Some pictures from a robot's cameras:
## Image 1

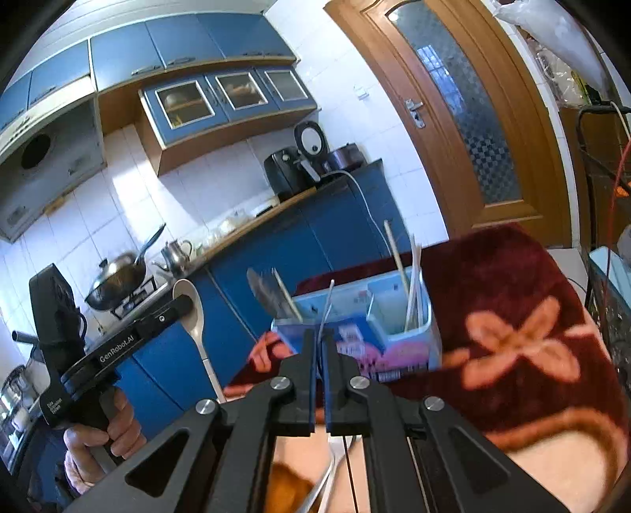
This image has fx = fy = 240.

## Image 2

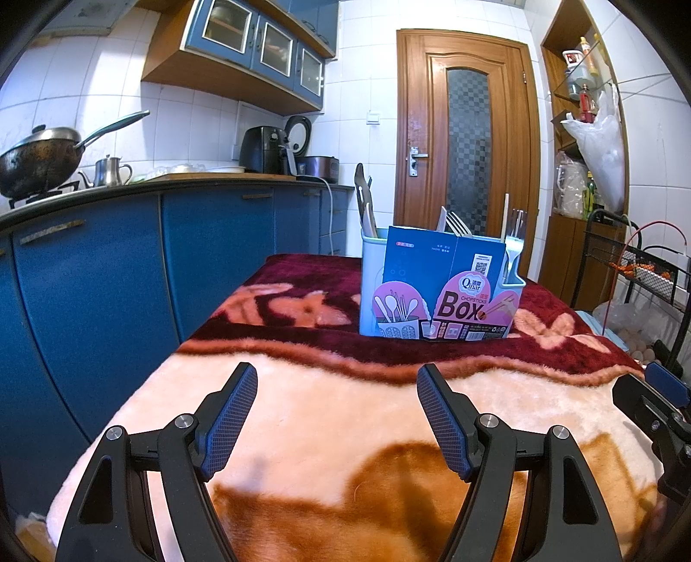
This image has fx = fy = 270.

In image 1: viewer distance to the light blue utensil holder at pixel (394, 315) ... 11 inches.
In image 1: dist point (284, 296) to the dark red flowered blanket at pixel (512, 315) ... 12 inches.
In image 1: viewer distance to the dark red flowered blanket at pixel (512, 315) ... 9 inches.
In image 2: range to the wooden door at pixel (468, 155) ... 48 inches.
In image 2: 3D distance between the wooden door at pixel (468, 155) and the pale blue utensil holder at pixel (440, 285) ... 55 inches.
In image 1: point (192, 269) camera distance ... 27 inches.
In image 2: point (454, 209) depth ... 54 inches.
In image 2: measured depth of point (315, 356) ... 9 inches.
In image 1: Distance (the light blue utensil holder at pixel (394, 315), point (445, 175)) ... 50 inches.
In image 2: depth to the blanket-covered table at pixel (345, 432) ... 6 inches.
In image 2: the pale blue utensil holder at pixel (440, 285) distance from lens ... 9 inches.
